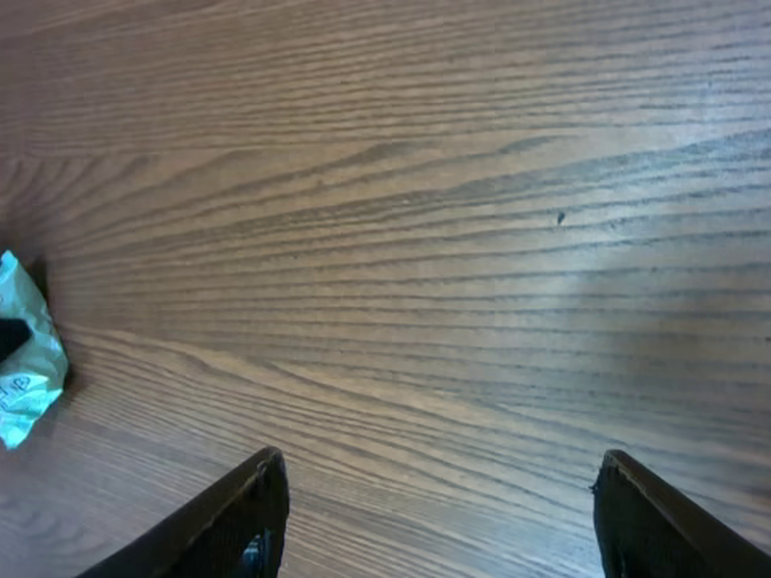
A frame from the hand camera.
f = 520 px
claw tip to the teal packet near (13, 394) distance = 40.2 cm
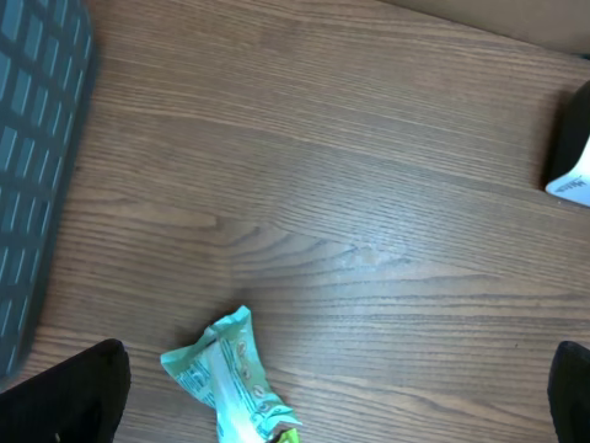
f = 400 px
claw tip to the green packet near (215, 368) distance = 25.0 cm
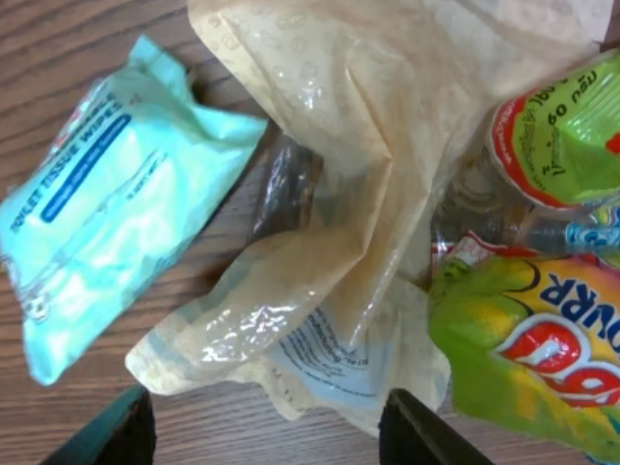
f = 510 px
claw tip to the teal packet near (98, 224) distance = 10.5 cm
